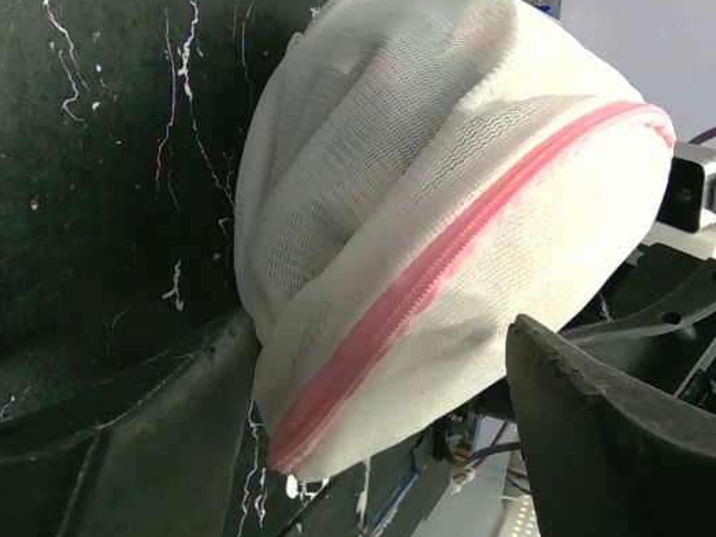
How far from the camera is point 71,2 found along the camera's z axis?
0.140 meters

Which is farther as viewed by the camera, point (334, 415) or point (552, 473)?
point (334, 415)

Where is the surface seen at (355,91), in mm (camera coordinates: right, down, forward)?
(-1, -45, 150)

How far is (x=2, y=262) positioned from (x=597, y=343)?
21.1cm

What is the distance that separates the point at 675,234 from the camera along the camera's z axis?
1.012 ft

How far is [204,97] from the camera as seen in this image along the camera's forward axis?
18.4 centimetres

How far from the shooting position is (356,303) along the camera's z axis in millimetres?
130

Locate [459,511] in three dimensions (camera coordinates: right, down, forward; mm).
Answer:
(103, 245, 598)

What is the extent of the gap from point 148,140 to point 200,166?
0.023m

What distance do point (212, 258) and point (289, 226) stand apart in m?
0.060

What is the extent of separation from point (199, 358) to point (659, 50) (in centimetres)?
72.1

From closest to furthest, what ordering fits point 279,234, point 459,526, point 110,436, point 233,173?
point 110,436 < point 279,234 < point 233,173 < point 459,526

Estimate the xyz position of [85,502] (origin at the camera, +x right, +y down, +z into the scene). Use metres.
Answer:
(-0.030, 0.026, 0.068)

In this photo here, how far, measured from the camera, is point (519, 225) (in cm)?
13.7

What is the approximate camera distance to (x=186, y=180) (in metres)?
0.183

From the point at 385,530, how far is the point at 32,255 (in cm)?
32.6

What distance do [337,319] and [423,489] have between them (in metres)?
0.375

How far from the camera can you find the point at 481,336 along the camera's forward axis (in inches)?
5.77

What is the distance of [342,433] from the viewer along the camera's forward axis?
138 mm

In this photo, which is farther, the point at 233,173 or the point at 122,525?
the point at 233,173

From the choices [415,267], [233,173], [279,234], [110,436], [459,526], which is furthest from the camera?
[459,526]

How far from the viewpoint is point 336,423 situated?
0.443 feet

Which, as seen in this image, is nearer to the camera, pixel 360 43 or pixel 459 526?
pixel 360 43
